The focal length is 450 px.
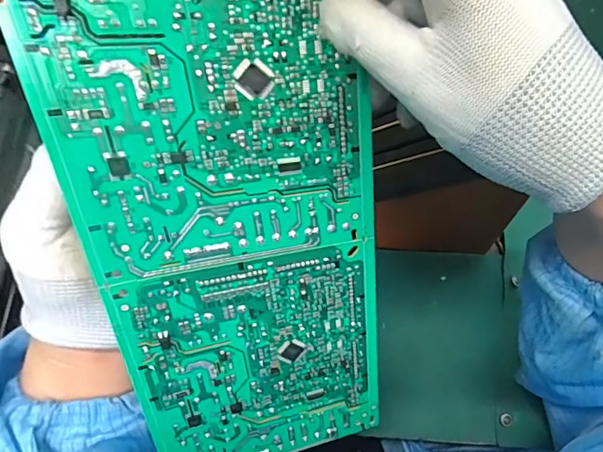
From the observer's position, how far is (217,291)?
0.775 ft

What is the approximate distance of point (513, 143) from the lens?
14.7 cm

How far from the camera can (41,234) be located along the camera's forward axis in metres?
0.221

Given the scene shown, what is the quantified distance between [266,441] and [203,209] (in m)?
0.158

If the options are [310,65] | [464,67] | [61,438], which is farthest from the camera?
[61,438]

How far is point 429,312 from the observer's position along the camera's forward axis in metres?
0.357

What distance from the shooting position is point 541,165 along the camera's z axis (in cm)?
14.6

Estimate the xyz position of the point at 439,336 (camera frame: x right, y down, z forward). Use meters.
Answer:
(0.113, 0.090, 0.348)

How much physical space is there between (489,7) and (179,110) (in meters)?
0.125

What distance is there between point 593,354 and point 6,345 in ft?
0.997

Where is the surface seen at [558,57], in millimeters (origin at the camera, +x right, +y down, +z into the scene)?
(84, -55, 137)

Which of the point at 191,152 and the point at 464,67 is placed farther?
the point at 191,152

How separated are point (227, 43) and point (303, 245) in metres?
0.097

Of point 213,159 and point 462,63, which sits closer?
point 462,63

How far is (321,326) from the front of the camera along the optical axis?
0.259m

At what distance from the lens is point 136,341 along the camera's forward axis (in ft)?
0.780

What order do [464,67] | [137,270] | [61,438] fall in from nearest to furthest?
[464,67] < [137,270] < [61,438]

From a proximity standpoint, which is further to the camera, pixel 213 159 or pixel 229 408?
pixel 229 408

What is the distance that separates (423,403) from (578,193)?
24.7 cm

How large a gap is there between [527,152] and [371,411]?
0.216m

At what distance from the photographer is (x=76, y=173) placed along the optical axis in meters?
0.202

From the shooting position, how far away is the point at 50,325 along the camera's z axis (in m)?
0.248

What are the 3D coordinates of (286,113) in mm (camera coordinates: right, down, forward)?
(-4, -49, 208)
